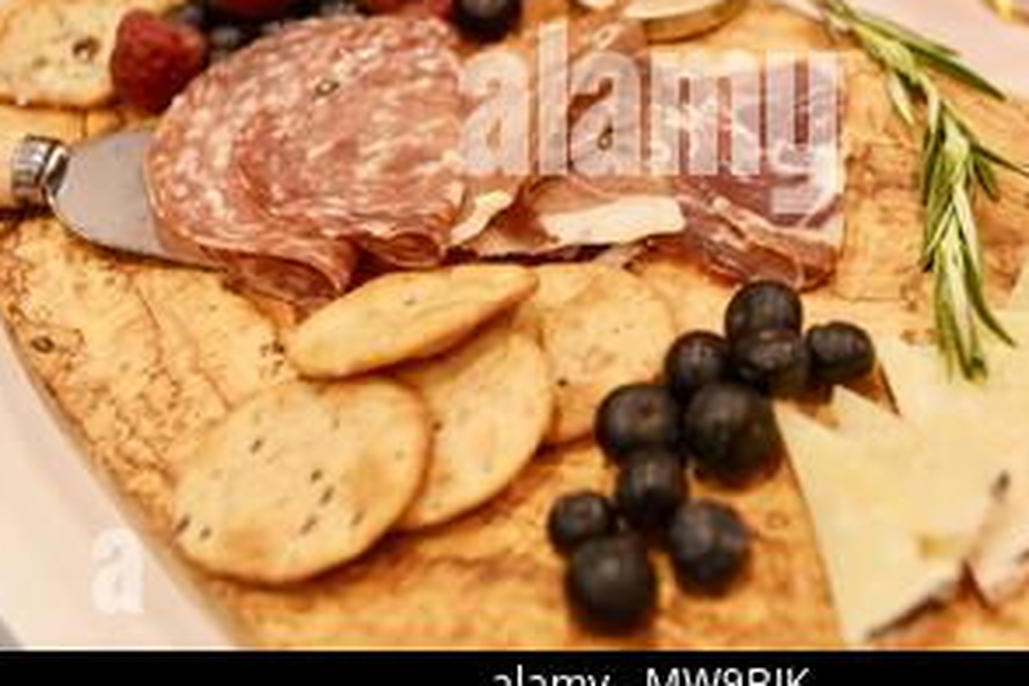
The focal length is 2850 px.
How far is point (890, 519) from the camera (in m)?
0.584
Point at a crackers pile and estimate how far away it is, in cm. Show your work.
Position in the image: (411, 411)
Edges: (176, 537), (649, 285)
Apparent size = sqrt((649 - 176)^2 + (537 - 285)^2) = 536 px
Actual size: about 11.6 cm
Depth = focal length * actual size / apparent size = 2850 * 11.6 / 536 = 61.7 cm
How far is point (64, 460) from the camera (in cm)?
65.5
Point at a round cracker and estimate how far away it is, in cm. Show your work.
Position in the image: (302, 477)
Edges: (176, 540), (428, 414)
Apparent size = sqrt((428 - 176)^2 + (540 - 414)^2) = 282 px
Actual size: about 6.0 cm
Depth = focal length * actual size / apparent size = 2850 * 6.0 / 282 = 60.6 cm
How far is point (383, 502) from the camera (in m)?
0.593
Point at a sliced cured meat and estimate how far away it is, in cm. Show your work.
Position in the image: (215, 180)
Edges: (243, 281), (250, 47)
Apparent size = sqrt((250 - 243)^2 + (281 - 47)^2) = 234 px
Actual size: about 5.7 cm
Depth = focal length * actual size / apparent size = 2850 * 5.7 / 234 = 69.4 cm
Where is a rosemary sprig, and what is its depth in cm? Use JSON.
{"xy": [939, 169], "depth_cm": 67.7}
